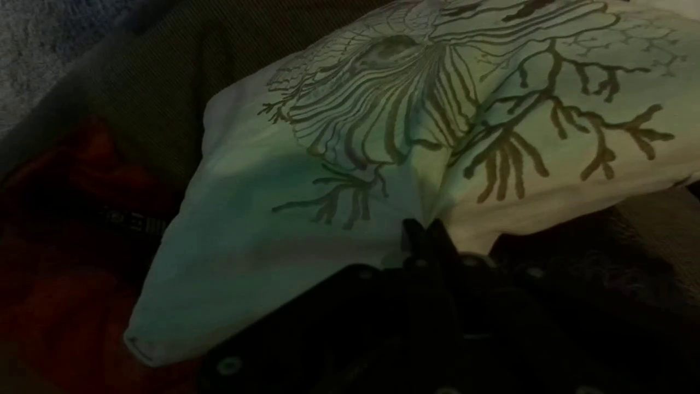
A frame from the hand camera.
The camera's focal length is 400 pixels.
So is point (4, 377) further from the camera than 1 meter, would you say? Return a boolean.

False

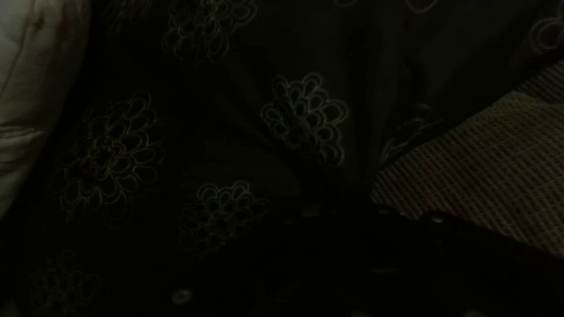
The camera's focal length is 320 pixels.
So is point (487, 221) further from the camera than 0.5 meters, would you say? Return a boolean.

False

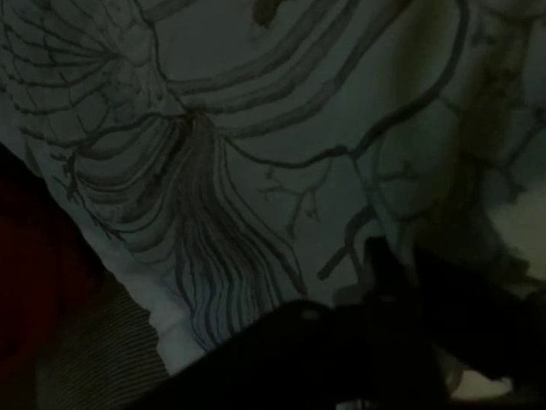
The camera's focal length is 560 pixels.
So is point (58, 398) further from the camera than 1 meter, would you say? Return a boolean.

False

